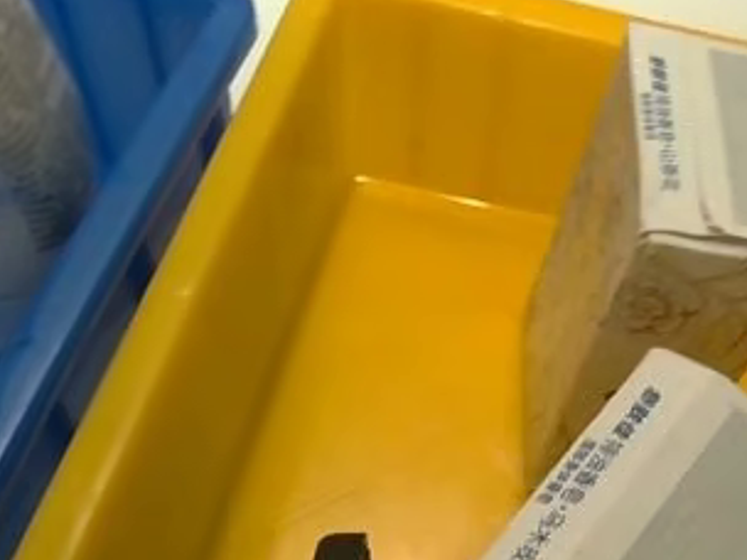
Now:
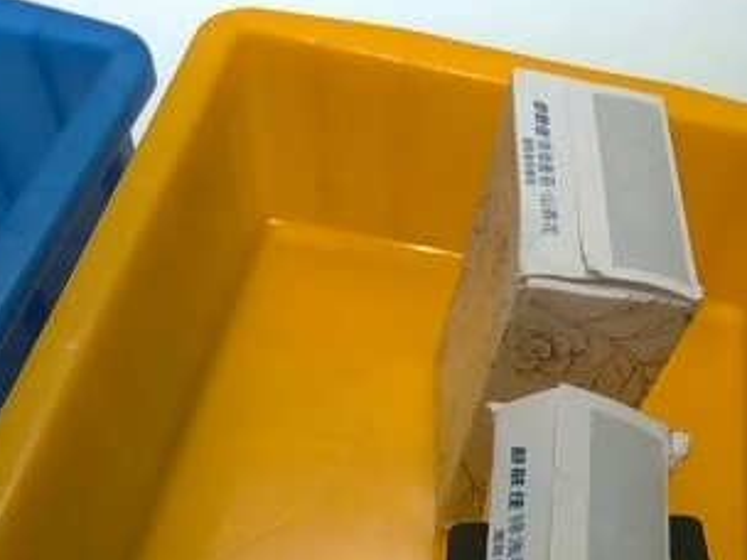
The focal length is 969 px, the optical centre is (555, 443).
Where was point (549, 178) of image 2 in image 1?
[668, 133]
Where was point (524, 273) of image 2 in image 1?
[646, 229]
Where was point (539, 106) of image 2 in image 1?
[656, 61]
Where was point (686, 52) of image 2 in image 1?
out of view
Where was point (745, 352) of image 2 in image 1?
out of view
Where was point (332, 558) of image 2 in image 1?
[421, 517]
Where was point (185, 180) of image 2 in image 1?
[287, 131]
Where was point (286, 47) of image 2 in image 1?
[387, 0]
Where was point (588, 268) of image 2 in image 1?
[710, 225]
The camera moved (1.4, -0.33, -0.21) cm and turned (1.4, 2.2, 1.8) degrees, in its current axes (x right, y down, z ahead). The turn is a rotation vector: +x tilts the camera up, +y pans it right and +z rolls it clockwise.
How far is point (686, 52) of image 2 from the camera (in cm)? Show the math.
Match in image 1: out of view, so can't triangulate
Estimated depth ≈ 39.2 cm
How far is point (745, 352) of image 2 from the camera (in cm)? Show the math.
Match in image 1: out of view, so can't triangulate
Estimated depth ≈ 30.6 cm
